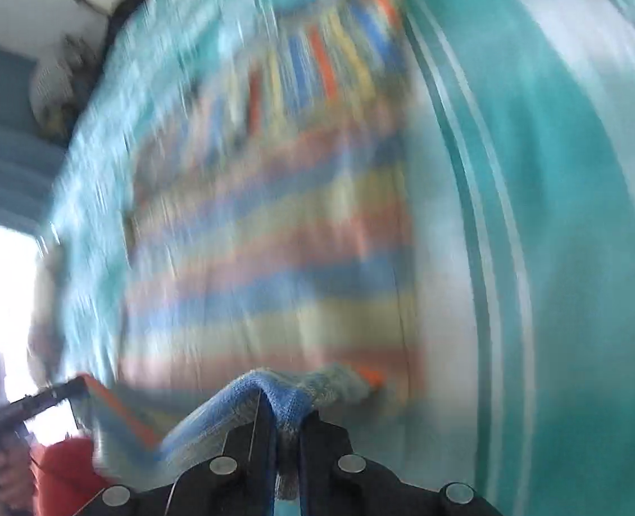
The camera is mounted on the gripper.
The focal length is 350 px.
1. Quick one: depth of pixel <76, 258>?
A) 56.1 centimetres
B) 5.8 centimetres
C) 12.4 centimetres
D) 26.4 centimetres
A) 56.1 centimetres
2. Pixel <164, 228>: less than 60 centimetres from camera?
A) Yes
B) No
A) Yes
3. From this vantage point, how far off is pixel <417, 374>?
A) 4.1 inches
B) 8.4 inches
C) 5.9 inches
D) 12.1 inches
C) 5.9 inches
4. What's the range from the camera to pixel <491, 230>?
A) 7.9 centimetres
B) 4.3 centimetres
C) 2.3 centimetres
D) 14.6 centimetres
D) 14.6 centimetres
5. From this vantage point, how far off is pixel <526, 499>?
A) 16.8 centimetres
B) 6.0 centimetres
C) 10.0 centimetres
C) 10.0 centimetres
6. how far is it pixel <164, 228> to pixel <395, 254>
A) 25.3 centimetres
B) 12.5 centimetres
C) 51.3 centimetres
A) 25.3 centimetres
